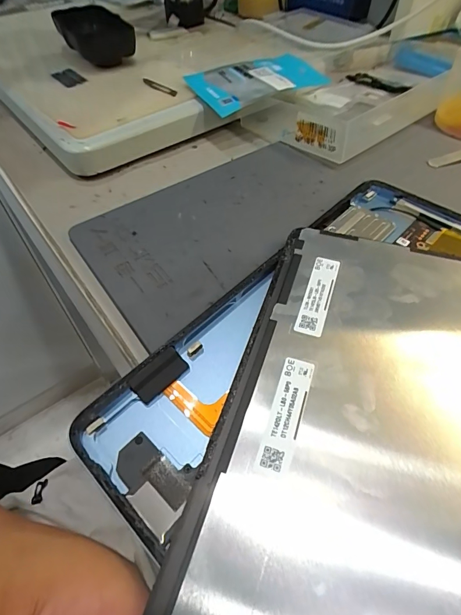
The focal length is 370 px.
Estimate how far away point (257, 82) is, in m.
0.29
